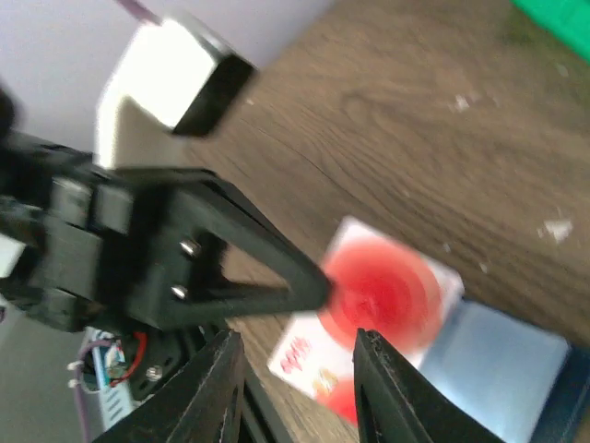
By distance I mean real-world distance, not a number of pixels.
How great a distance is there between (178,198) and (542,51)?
390 millimetres

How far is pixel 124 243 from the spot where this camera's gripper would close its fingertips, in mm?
88

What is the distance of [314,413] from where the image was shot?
0.925 ft

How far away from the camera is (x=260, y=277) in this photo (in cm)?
37.7

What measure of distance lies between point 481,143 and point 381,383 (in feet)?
1.046

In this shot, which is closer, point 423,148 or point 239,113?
point 423,148

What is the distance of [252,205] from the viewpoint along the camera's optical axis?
175mm

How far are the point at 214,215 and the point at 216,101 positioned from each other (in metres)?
0.050

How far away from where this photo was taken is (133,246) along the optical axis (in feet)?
0.485

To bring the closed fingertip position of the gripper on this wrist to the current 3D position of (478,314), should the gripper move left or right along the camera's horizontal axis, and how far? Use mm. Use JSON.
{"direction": "right", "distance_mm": 128}

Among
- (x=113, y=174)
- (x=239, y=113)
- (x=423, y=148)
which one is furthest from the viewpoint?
(x=239, y=113)

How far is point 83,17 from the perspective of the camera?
1.636 feet

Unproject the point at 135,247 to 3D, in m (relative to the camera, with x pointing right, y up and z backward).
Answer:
(-0.066, -0.011, -0.149)

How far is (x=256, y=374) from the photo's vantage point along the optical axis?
32.4cm

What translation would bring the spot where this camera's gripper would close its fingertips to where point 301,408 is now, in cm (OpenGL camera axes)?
(0.6, -11.7, -19.4)

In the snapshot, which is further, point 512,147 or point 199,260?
point 512,147

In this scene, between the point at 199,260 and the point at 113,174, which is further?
the point at 199,260

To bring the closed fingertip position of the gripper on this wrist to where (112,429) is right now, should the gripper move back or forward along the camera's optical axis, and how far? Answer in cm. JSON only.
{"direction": "back", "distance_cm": 4.2}

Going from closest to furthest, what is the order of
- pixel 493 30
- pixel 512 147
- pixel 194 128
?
1. pixel 194 128
2. pixel 512 147
3. pixel 493 30

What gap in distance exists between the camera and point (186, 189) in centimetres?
14.9

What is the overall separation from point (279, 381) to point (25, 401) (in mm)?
377

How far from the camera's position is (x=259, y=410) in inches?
12.06

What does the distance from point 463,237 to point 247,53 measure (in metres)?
0.520

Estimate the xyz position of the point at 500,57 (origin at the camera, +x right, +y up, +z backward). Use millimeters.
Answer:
(216, 171, -372)

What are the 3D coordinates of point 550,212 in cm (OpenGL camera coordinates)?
(19.7, 0.7, -27.2)

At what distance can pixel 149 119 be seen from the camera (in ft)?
0.516

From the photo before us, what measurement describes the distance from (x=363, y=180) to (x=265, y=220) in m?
0.227
